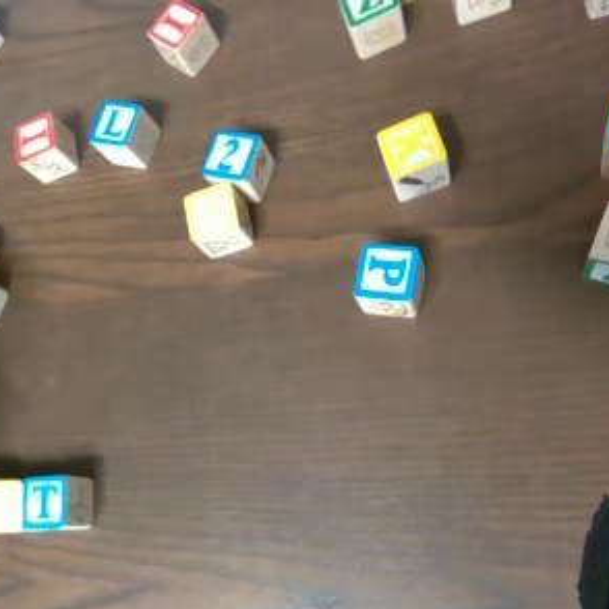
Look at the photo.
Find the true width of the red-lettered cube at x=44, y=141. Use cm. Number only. 4.2
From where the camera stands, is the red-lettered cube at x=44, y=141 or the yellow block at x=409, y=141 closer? yellow block
